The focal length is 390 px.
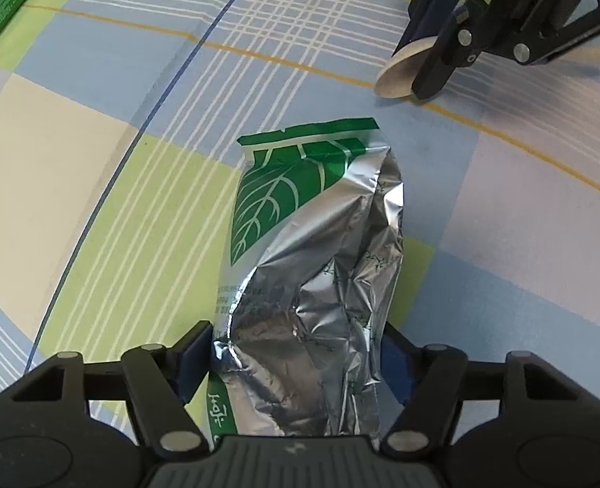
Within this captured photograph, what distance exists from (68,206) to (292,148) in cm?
15.0

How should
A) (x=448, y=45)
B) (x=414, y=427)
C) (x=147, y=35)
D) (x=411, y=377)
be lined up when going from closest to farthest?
(x=414, y=427)
(x=411, y=377)
(x=448, y=45)
(x=147, y=35)

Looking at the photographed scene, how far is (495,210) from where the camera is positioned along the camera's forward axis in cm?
16.9

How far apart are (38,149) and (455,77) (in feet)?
0.863

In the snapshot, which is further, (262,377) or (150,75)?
(150,75)

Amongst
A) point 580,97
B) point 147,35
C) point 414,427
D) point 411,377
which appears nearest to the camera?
point 414,427

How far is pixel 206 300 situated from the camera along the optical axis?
6.97 inches

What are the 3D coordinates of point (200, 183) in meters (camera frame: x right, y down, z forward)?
(-0.050, -0.030, 0.190)

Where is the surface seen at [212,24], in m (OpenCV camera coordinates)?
(-0.055, -0.139, 0.215)

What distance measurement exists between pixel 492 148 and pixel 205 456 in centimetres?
18.3

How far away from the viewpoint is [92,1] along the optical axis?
243 mm

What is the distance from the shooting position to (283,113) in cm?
19.3

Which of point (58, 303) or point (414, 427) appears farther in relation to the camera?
point (58, 303)

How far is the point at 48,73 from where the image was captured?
231mm

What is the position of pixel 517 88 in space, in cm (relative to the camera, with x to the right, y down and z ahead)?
(12.1, -8.6, 18.0)

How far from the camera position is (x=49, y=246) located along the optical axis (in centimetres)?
19.7

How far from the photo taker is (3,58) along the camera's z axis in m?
0.249

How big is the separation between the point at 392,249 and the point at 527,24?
0.095 m

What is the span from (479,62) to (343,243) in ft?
0.491

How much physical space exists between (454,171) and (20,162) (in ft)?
0.891

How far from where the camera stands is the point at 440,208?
0.566 ft

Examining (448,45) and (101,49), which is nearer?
(448,45)

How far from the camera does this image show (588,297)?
0.503ft
